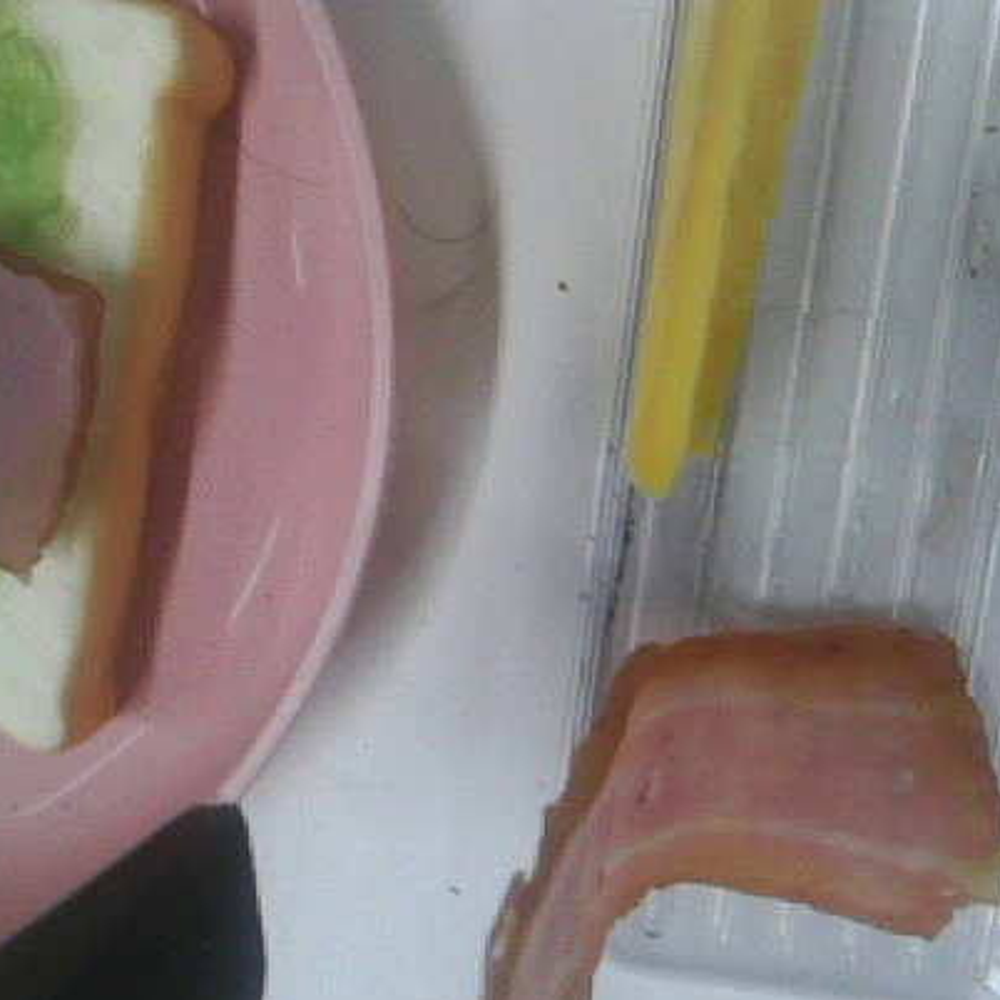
One person says the bread at [21, 657] is left of the bacon at [794, 764] in the camera view; another says right. Which word did the correct person use: left or right?
Answer:
left
Suppose a coordinate system puts the bread at [21, 657] at a lower x than the bacon at [794, 764]. Toward which image side, left or right, does x increase?
Answer:
right
